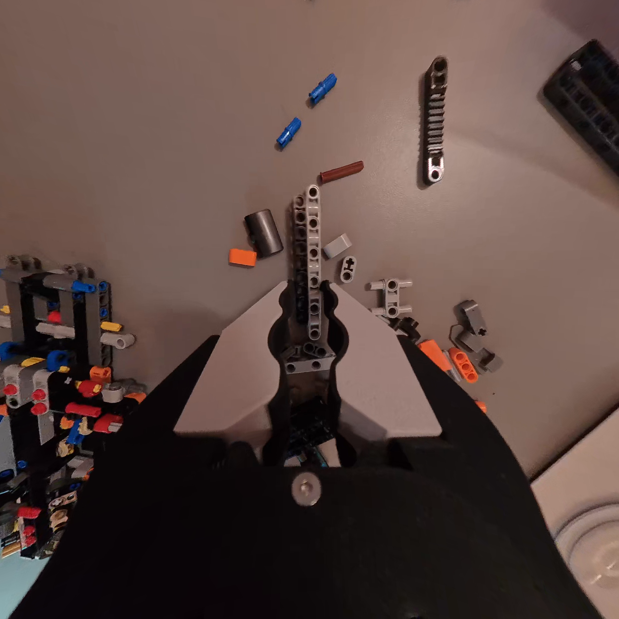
### How far does the brown axle @ 341,171 sit from the light grey beam @ 313,251?
1. 0.03 m
2. 0.07 m
3. 0.10 m
4. 0.04 m
4.

### Give the depth of pixel 511,348 relative to the camera.
1. 0.27 m
2. 0.17 m
2.

### how about the light grey beam @ 313,251, is it farther than 0.2 m from the camera
1. Yes
2. No
2.

### Quick one: depth of the brown axle @ 341,171?
1. 0.14 m
2. 0.21 m
1.

